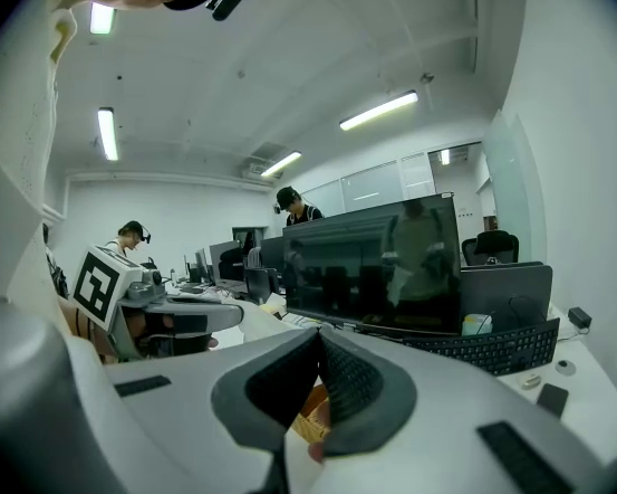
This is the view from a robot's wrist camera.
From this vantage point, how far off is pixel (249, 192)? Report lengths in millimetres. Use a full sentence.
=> The camera is separated from pixel (249, 192) by 4800 millimetres.
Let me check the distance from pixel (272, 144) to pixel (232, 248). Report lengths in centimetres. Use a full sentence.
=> Taking depth into account, pixel (272, 144) and pixel (232, 248) are 347.5 centimetres apart.
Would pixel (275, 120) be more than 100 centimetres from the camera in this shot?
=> Yes.
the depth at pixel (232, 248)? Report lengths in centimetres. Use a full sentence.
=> Pixel (232, 248) sits 114.3 centimetres from the camera.
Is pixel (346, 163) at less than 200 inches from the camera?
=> Yes.
